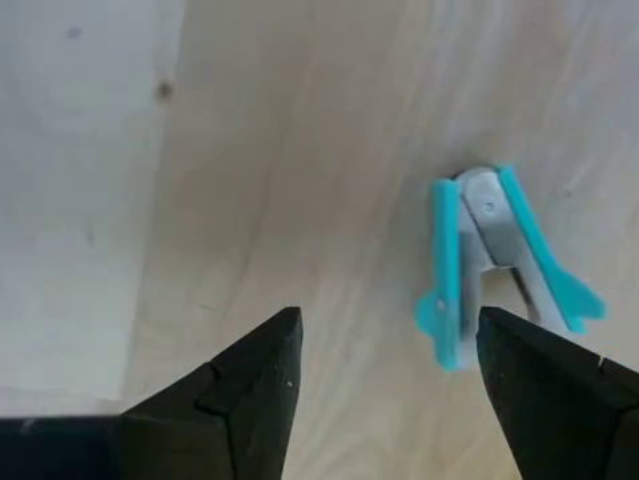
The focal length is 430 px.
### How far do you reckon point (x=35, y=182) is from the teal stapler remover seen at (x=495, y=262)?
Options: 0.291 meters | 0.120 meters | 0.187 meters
0.120 meters

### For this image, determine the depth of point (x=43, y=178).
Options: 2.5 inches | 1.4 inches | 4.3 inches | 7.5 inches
4.3 inches

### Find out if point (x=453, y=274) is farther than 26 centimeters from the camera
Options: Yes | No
No

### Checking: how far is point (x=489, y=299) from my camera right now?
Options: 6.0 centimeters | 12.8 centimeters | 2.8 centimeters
12.8 centimeters

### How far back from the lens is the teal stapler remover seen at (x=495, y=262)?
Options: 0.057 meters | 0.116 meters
0.116 meters

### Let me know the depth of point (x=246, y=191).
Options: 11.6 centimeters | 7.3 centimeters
11.6 centimeters

